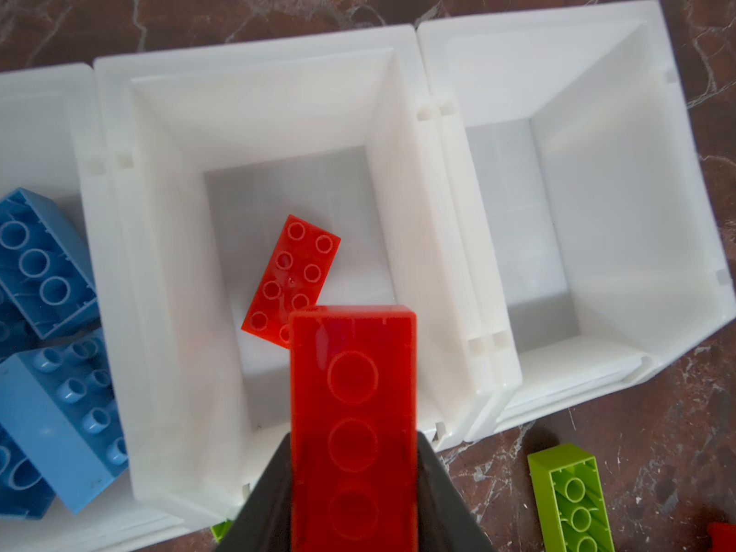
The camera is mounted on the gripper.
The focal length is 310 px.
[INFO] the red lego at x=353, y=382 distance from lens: 2.9 inches
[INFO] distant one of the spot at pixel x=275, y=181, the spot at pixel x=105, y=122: the spot at pixel x=275, y=181
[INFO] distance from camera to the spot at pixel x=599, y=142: 7.1 inches
